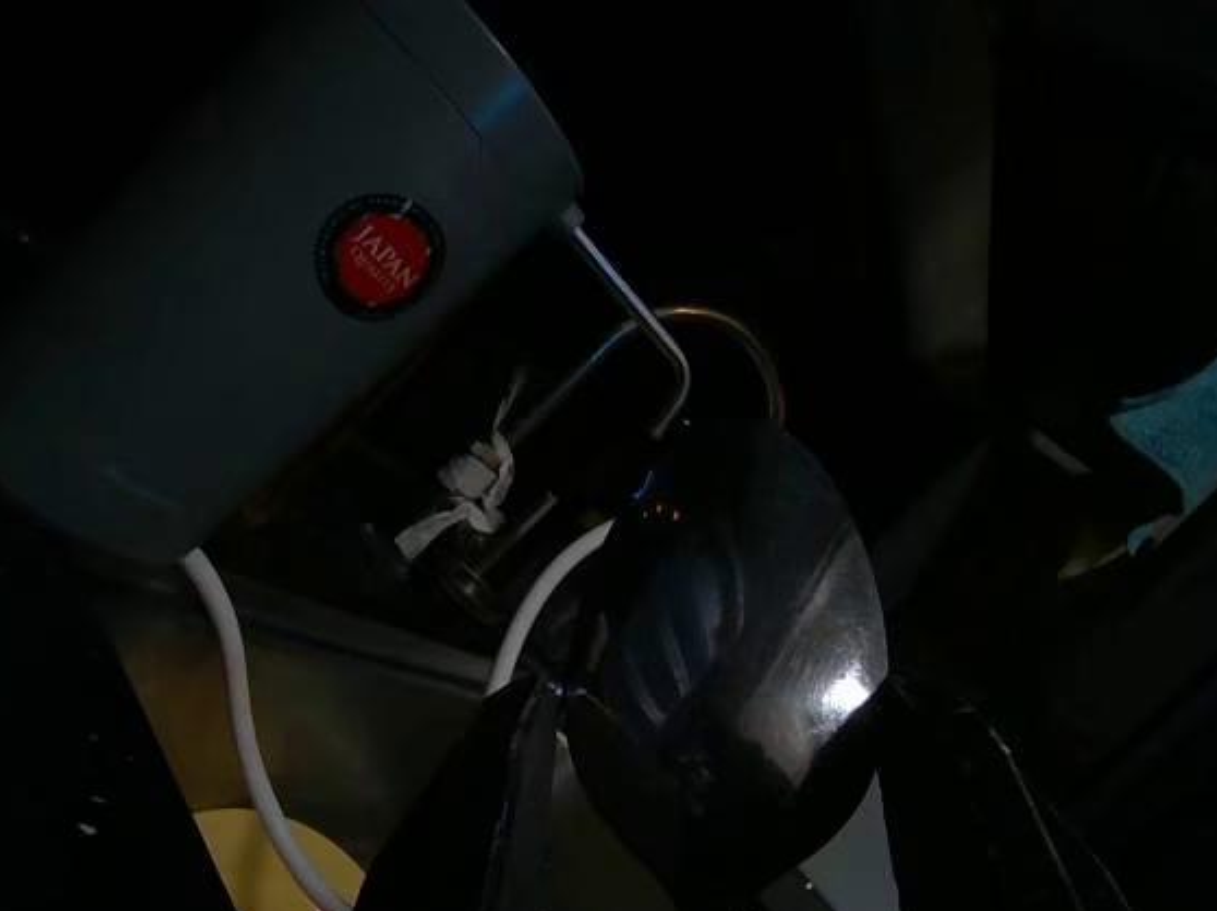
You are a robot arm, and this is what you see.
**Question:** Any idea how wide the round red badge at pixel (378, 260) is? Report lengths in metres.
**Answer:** ~0.044 metres

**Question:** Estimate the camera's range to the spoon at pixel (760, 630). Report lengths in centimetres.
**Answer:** ~10.6 centimetres

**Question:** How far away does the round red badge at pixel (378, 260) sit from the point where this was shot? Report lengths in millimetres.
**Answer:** ~310 millimetres

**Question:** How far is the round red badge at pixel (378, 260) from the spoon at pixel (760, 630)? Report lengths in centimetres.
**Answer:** ~25.6 centimetres

